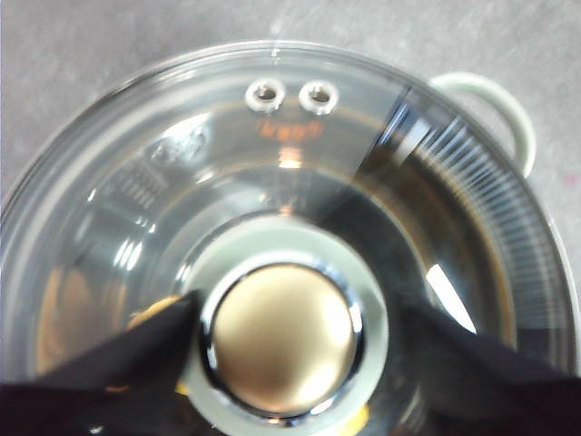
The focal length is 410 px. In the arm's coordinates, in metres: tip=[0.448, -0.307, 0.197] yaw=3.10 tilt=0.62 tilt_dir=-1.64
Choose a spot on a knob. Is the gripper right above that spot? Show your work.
Knob: at (282, 340)
Going straight down, the gripper lands at: (297, 301)
Gap right in the image: about -0.005 m
Gap up in the image: about -0.011 m
Image right, in the arm's axes = (cos(yaw), sin(yaw)) = (cos(3.10), sin(3.10)) = (-0.999, 0.042)
Image up, in the arm's axes = (-sin(yaw), cos(yaw)) = (-0.042, -0.999)
Move = gap right * image right + gap up * image up = -0.005 * (-0.999, 0.042) + (-0.011) * (-0.042, -0.999) = (0.005, 0.011) m
Target = tip + move = (0.448, -0.307) + (0.005, 0.011) = (0.453, -0.296) m
Distance to move = sqrt(0.005^2 + 0.011^2) = 0.012 m
Lined up (within 0.02 m)? 0.012 < 0.02, so yes
